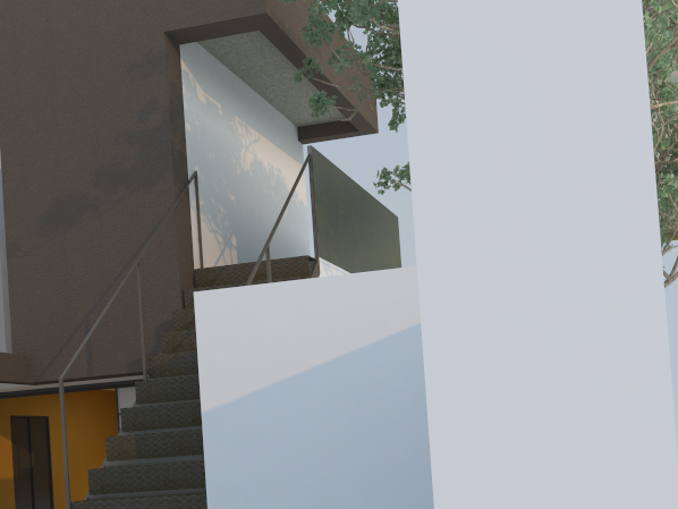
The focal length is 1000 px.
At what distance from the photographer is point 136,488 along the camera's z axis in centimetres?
705

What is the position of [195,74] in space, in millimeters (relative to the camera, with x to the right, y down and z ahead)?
(-1360, -1692, 10114)

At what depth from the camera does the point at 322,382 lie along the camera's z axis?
6.32m

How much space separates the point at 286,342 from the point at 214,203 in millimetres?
3920

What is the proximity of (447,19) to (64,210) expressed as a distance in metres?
7.95

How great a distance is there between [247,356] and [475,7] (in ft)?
15.1

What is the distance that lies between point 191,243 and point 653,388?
7838 millimetres

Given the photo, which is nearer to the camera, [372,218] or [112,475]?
[112,475]

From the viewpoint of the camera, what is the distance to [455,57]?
2.12 meters

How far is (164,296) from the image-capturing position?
9.14m

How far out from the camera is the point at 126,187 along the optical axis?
31.0 feet

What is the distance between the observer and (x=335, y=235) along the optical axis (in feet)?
32.3

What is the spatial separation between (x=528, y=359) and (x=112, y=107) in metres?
8.16

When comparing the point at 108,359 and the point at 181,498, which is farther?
the point at 108,359

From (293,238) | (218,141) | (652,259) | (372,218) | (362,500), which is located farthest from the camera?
(293,238)

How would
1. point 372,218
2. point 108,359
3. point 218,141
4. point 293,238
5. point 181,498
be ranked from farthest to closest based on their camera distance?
point 293,238, point 372,218, point 218,141, point 108,359, point 181,498

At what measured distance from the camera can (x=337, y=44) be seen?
37.3ft

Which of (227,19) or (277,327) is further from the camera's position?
(227,19)

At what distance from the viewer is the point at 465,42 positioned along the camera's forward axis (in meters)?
2.12

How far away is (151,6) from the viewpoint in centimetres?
964

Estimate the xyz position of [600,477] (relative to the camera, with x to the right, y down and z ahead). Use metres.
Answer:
(0.51, 0.43, 1.88)

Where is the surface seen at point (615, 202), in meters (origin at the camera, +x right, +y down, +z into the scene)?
(0.54, -0.10, 1.97)

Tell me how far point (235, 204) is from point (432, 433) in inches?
344
